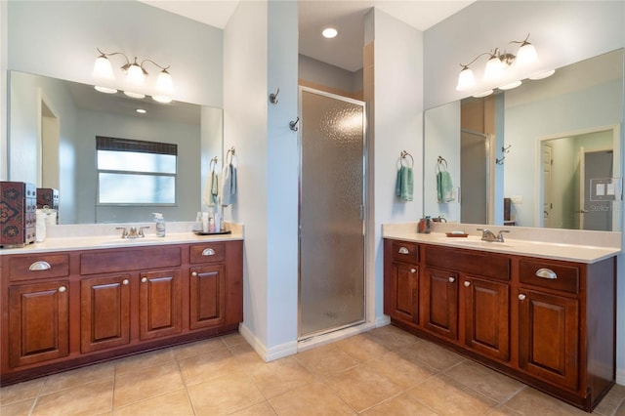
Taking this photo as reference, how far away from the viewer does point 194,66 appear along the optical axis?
2.73 m

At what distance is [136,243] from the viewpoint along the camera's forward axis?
2.05 m

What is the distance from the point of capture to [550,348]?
1636 mm

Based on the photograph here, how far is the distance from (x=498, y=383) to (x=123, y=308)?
8.19ft

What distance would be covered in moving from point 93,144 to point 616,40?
148 inches

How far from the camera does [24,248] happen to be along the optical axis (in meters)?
1.78

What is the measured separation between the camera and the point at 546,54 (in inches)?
82.9

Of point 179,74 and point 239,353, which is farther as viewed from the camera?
point 179,74

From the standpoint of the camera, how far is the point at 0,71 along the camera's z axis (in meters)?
1.97

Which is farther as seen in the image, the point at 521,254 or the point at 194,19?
the point at 194,19

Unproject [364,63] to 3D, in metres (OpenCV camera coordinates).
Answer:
(0.49, -1.35, 2.73)

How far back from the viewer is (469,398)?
165 centimetres

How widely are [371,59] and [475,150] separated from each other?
4.12 ft

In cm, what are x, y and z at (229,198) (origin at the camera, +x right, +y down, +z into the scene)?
(-71, -8, 249)

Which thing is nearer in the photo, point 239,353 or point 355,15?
point 239,353

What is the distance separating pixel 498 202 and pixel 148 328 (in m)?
2.91

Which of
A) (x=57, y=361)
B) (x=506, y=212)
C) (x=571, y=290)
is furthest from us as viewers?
(x=506, y=212)

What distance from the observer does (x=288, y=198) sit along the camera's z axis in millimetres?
2150

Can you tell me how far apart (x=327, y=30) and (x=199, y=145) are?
1.74 m

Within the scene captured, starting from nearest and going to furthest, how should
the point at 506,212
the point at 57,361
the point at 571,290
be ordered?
1. the point at 571,290
2. the point at 57,361
3. the point at 506,212

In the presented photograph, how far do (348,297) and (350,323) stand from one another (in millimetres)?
230

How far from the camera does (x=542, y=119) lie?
217 centimetres

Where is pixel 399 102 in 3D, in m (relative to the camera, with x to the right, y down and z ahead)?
(0.84, -1.02, 2.80)
